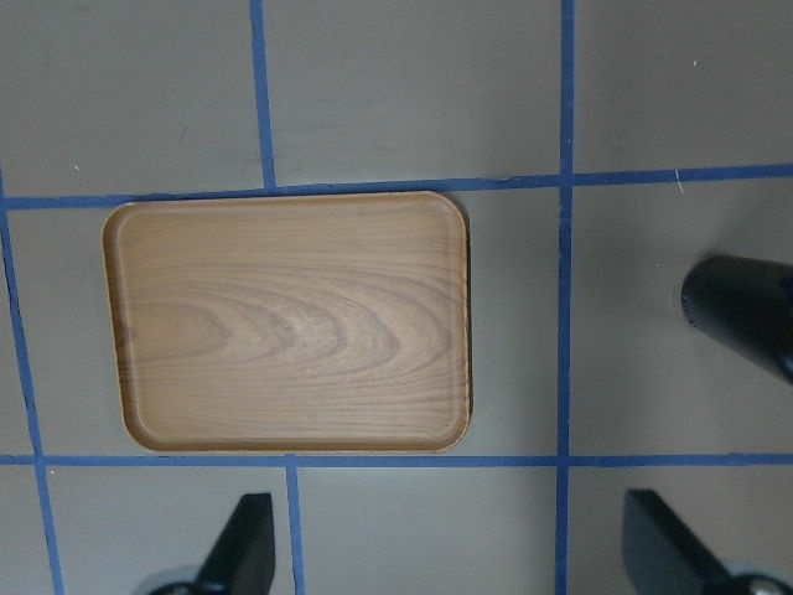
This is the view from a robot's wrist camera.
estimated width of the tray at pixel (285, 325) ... 30.9 cm
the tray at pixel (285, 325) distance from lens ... 49.5 cm
